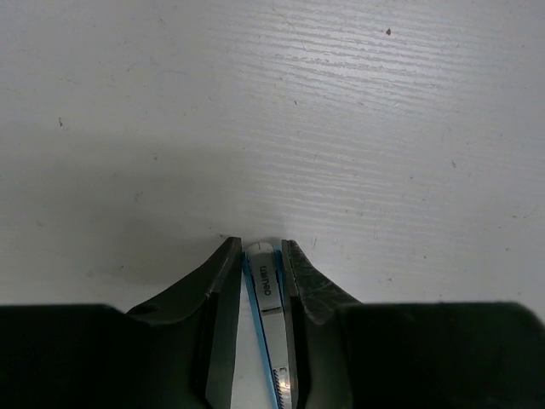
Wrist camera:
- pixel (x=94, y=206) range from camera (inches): 5.7
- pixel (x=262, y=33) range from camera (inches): 5.3
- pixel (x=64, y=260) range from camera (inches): 5.8
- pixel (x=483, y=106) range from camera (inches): 5.9
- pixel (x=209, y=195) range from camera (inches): 5.8
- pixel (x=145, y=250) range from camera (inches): 5.9
